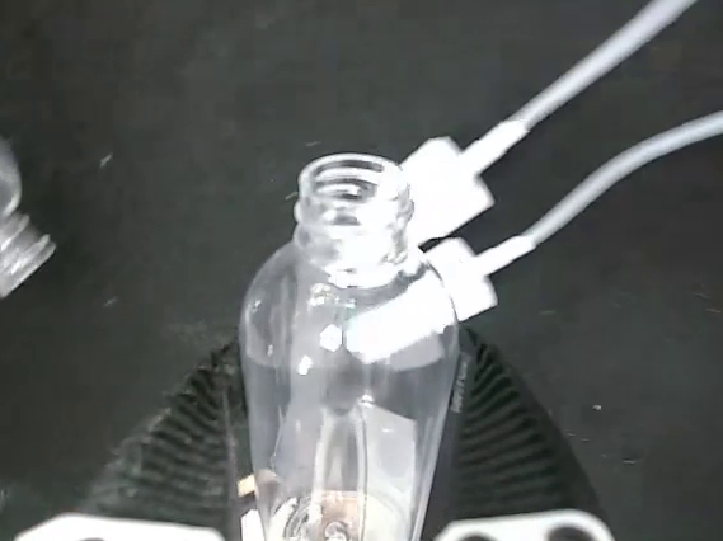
- the depth at the point at (52, 361)? A rough figure will do.
- Approximately 20 cm.
- I'd like the distance from the camera to the point at (508, 255). A rough figure will do.
- Approximately 17 cm.
- 52 cm — is the point at (134, 413) closer than that to the camera? Yes or no?
- Yes.
- 6 cm: is the point at (169, 33) farther than that from the camera? Yes or no?
- Yes.
- Please tell me the depth of the point at (487, 76) as seen from the camera. A rough figure will do.
- Approximately 15 cm.
- I'd like the distance from the camera to the point at (93, 132). A rough figure will do.
- Approximately 17 cm.
- Camera distance of the point at (493, 146)? A rough figure will do.
- Approximately 16 cm.
